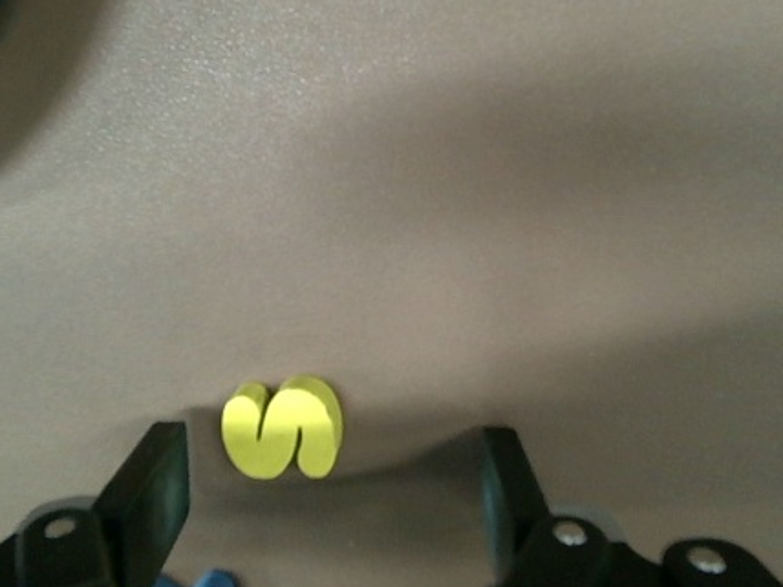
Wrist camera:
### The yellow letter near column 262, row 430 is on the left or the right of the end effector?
Left

